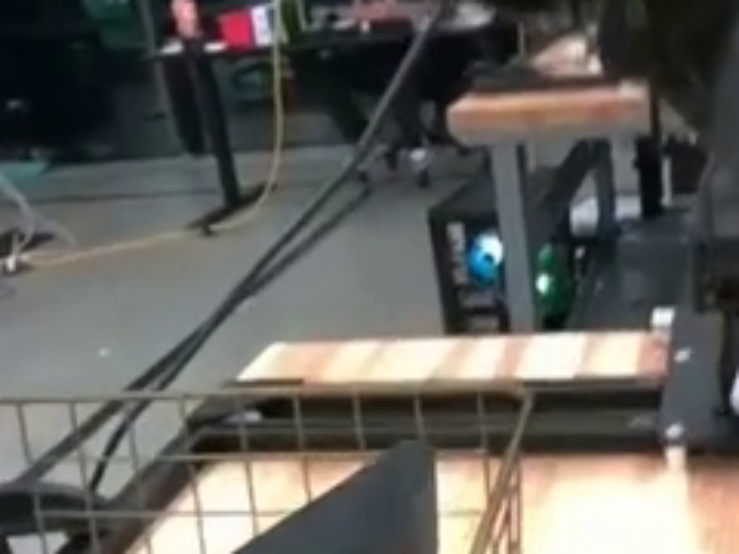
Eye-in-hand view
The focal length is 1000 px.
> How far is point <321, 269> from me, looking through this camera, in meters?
Close to 3.824 meters.
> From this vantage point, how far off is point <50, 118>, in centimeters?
Its depth is about 519.5 centimeters.
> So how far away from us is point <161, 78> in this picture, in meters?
It's roughly 5.083 meters from the lens.
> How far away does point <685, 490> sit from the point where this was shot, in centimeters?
53.7 centimeters.
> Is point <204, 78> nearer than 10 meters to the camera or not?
Yes
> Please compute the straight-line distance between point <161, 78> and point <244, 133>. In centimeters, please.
50.3 centimeters
